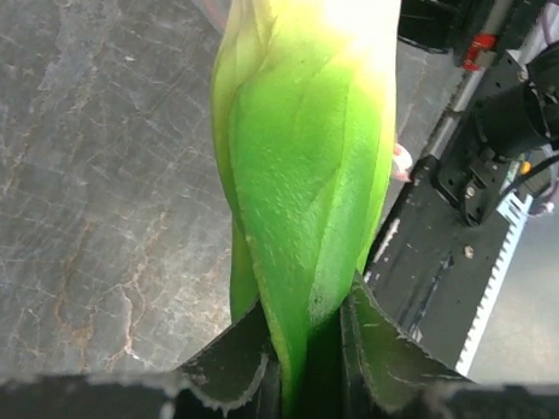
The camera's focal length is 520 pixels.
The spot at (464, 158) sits 471 mm from the camera.
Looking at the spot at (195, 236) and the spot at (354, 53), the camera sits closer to the spot at (354, 53).
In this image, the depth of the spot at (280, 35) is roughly 134 mm.
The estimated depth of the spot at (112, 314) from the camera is 318 mm.
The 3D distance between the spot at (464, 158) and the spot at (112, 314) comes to 329 mm.
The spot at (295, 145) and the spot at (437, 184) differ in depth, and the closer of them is the spot at (295, 145).
